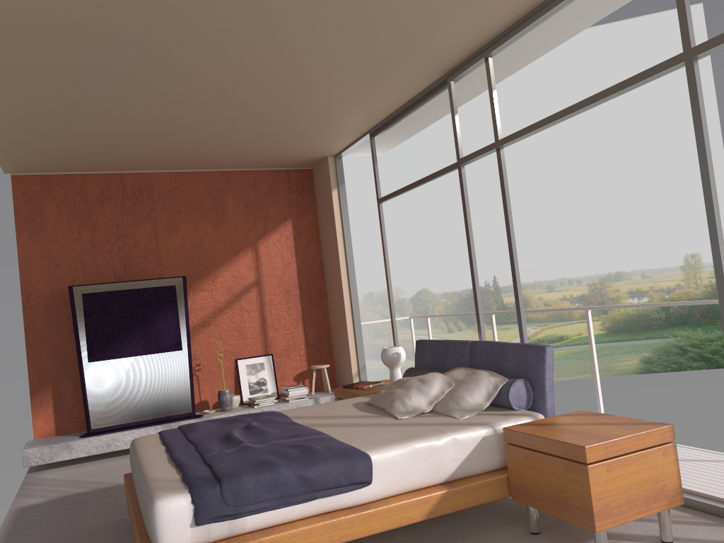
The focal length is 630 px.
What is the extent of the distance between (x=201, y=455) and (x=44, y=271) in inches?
173

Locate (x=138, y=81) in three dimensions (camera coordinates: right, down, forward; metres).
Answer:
(-1.67, -1.42, 4.69)

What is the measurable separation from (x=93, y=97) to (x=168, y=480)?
322 centimetres

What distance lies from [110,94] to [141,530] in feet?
10.8

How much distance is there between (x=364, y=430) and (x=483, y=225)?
821 inches

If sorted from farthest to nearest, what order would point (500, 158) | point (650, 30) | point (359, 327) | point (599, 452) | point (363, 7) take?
point (650, 30)
point (359, 327)
point (500, 158)
point (363, 7)
point (599, 452)

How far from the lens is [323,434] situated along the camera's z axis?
369 cm

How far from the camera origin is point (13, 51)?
3973 mm

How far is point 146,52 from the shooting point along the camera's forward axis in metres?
4.21

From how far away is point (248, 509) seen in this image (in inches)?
114

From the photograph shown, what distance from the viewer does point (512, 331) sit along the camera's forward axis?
77.1 feet

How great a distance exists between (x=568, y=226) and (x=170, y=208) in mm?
18425

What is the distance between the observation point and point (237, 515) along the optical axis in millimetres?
2902

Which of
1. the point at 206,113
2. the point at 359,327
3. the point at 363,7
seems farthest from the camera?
the point at 359,327

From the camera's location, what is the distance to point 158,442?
4102mm

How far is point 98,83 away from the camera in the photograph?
465cm

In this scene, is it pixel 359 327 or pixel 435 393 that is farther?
pixel 359 327

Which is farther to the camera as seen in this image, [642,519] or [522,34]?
[522,34]

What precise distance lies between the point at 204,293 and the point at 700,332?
64.9 feet

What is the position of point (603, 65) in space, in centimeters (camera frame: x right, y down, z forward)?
(877, -748, 2276)

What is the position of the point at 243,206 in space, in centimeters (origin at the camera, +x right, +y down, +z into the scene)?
(-148, -81, 782)

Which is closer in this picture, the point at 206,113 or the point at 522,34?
the point at 522,34

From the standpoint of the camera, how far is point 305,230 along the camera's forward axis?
26.6ft
